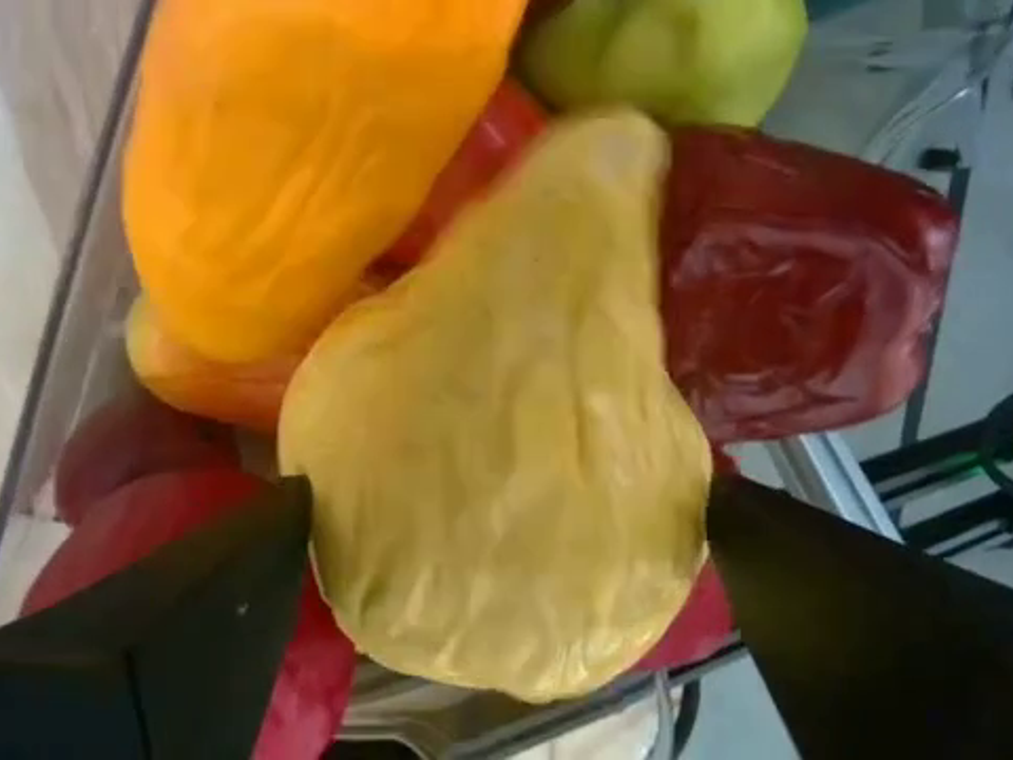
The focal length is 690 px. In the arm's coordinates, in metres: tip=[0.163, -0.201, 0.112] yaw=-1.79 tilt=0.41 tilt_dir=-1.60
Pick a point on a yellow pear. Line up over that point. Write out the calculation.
Yellow pear: pixel (507, 425)
Spot straight below the gripper: (521, 506)
Error right in the picture ≈ -0.004 m
Error up in the picture ≈ 0.015 m
Picture right, in the arm's axes = (cos(yaw), sin(yaw)) = (cos(-1.79), sin(-1.79)) = (-0.217, -0.976)
Picture up, in the arm's axes = (-sin(yaw), cos(yaw)) = (0.976, -0.217)
Move = error right * picture right + error up * picture up = -0.004 * (-0.217, -0.976) + 0.015 * (0.976, -0.217) = (0.016, 0.001) m
New position = tip + move = (0.163, -0.201) + (0.016, 0.001) = (0.179, -0.200) m
Length of the move = sqrt(0.016^2 + 0.001^2) = 0.016 m
Lined up to begin with (within 0.02 m)? 0.016 < 0.02, so yes
